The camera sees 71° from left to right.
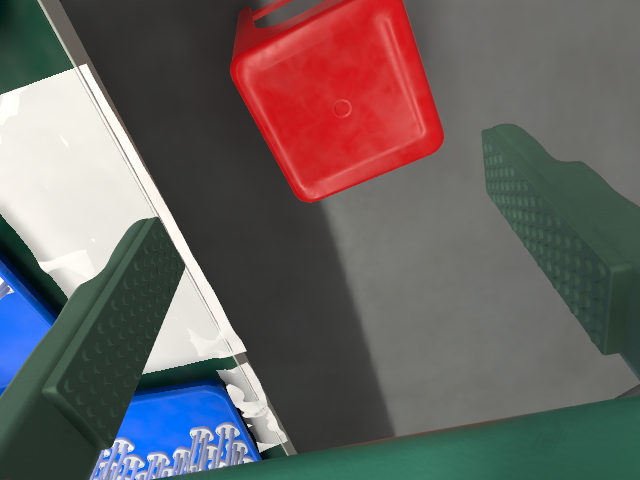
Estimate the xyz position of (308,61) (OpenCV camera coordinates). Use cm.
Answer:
(-1.7, -27.1, 67.7)

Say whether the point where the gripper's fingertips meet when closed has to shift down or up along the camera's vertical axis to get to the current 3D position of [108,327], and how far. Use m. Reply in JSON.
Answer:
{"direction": "down", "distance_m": 0.033}

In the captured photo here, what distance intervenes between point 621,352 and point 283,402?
186.7 centimetres

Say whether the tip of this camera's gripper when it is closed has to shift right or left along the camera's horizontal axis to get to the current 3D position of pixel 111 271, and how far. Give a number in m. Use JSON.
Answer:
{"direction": "left", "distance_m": 0.057}

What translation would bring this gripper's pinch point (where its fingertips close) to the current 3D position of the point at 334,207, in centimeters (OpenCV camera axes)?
(4.3, -8.6, 119.0)

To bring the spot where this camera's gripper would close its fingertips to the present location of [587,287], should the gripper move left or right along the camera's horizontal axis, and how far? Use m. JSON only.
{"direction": "right", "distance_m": 0.050}

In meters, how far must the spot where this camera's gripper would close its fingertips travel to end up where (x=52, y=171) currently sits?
0.417

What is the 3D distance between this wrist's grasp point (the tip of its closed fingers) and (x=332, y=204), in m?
1.189

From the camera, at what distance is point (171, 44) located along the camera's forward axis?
1.086 metres

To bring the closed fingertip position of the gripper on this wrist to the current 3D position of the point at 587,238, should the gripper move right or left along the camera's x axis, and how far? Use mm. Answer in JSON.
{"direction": "right", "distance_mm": 49}

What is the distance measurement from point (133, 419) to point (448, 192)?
1.005m

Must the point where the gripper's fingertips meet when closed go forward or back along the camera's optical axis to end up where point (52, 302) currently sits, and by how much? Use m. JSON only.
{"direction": "forward", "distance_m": 0.405}

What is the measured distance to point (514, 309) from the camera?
156.4 cm

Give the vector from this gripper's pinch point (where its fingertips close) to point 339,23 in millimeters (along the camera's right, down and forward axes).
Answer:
(28, -303, 502)

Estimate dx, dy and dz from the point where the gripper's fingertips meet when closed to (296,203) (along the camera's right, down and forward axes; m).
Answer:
(-0.070, -0.097, 1.181)

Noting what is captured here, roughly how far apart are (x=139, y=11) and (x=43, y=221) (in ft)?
2.526

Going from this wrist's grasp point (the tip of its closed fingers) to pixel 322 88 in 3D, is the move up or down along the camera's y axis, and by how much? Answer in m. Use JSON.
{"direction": "up", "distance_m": 0.226}

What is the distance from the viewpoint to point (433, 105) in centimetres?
71.6

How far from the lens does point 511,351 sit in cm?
167.7

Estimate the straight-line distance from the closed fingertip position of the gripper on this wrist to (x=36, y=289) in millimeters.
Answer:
527
